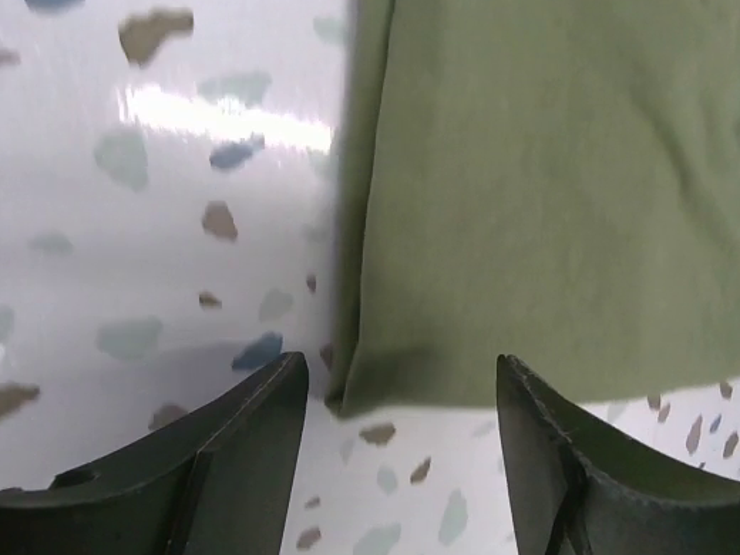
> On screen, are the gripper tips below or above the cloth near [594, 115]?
below
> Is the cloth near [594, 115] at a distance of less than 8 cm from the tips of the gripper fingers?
no
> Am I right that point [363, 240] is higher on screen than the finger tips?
yes
